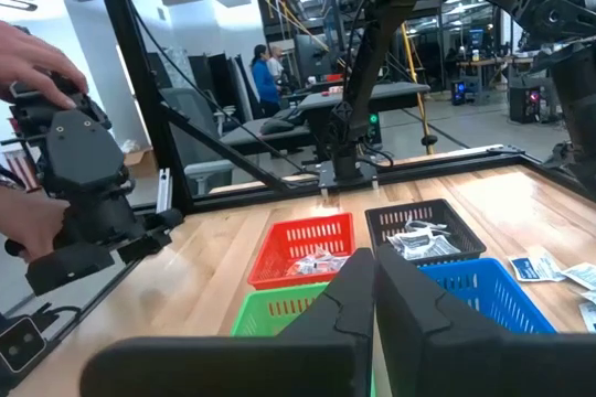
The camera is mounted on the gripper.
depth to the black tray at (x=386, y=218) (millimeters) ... 489
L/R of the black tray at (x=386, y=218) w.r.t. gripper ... right
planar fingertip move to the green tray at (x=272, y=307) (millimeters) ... 77 to the left; 159 down
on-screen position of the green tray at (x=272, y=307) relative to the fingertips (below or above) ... below
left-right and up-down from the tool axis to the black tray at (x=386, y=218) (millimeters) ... 50 to the right; 140 down
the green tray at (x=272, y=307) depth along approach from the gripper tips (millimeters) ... 186
